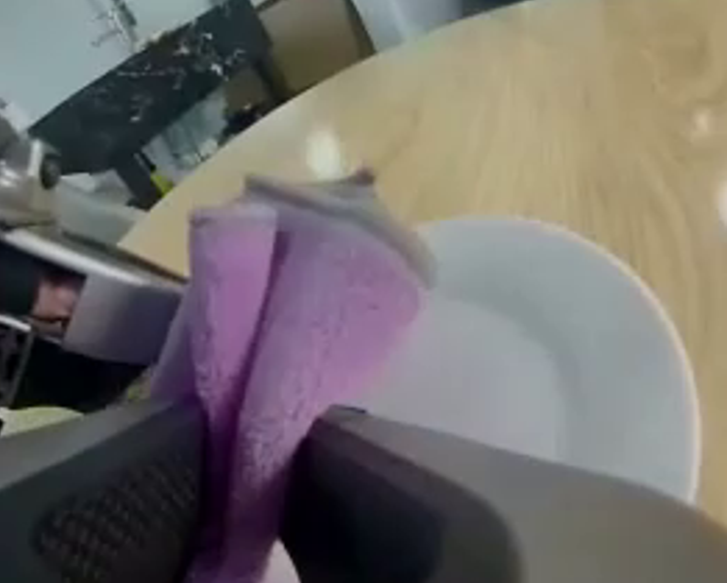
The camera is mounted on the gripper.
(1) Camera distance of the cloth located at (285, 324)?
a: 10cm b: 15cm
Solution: a
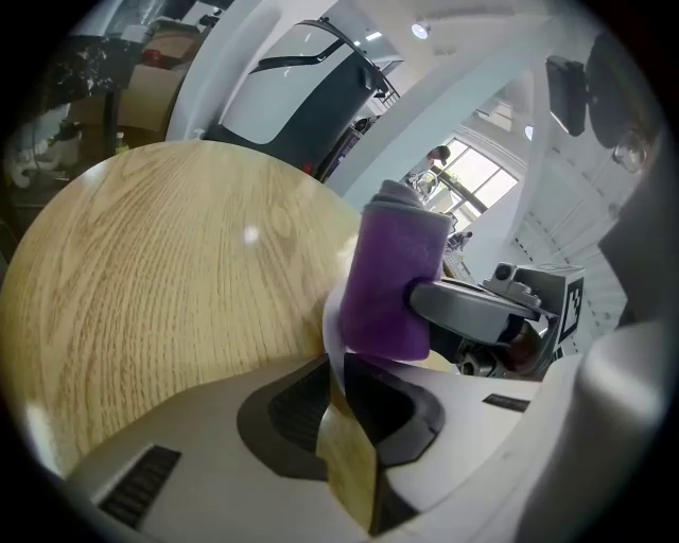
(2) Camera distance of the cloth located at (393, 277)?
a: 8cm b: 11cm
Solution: b
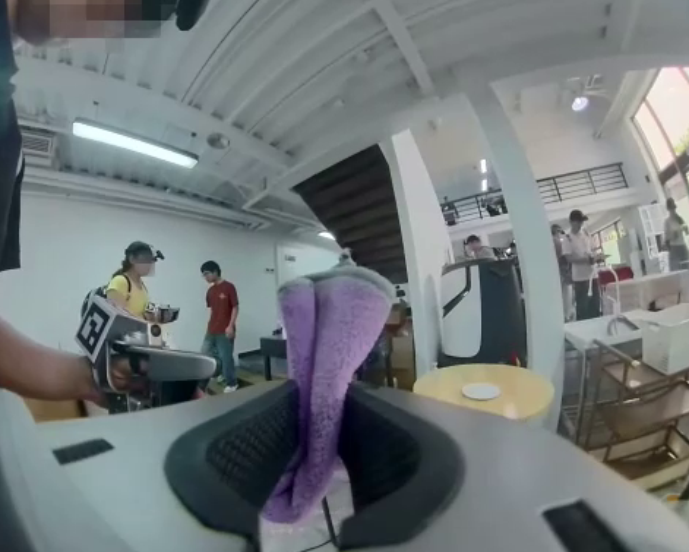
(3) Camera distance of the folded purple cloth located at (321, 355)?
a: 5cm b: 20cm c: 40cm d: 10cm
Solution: d
